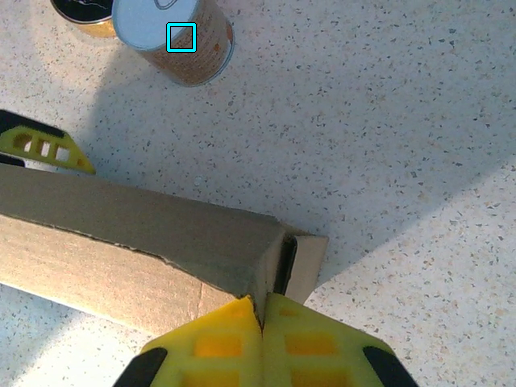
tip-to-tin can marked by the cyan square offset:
6 cm left; 8 cm up; 18 cm forward
